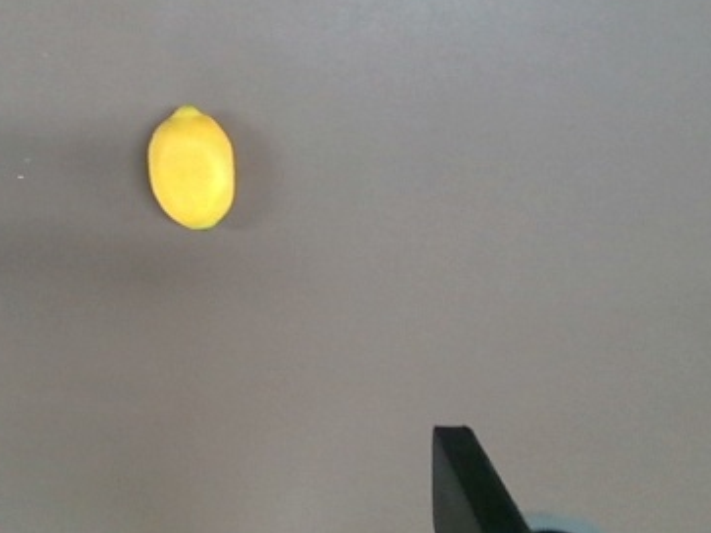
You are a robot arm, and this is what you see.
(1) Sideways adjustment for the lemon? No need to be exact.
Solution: 3 cm left
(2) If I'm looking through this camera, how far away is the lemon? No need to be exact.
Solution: 54 cm
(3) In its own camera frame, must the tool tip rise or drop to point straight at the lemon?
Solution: up
